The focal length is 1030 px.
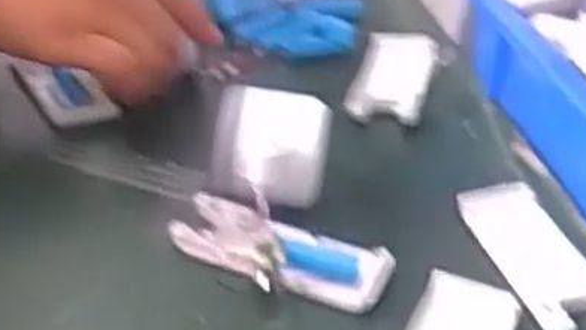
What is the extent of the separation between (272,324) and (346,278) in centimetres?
4.6

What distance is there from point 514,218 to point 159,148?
21.8 cm

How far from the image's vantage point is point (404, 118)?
25.26 inches

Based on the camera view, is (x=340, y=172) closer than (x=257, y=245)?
No

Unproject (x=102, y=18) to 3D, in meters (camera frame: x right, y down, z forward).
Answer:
(-0.104, -0.080, 0.553)

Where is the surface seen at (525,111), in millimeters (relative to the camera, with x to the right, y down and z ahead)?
(151, -35, 694)

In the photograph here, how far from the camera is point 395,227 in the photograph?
21.72 inches

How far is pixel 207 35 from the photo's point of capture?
623 mm

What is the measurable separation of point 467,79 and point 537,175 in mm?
130

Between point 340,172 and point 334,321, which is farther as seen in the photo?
point 340,172

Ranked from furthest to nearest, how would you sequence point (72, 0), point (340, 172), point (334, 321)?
1. point (340, 172)
2. point (72, 0)
3. point (334, 321)

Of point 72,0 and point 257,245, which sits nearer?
point 257,245

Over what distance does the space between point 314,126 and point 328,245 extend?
64 mm

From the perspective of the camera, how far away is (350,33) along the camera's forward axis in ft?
2.37

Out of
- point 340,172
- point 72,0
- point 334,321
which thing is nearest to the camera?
point 334,321

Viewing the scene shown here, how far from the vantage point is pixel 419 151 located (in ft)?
2.02

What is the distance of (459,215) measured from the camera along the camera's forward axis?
1.822 ft

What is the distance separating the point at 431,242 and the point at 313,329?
3.45 inches

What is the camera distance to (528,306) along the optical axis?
50.1 centimetres

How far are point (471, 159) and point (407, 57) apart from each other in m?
0.13

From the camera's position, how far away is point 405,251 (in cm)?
53.2

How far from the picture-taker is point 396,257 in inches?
20.89

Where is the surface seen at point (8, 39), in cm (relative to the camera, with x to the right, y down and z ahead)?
(-15.9, -7.1, 56.3)
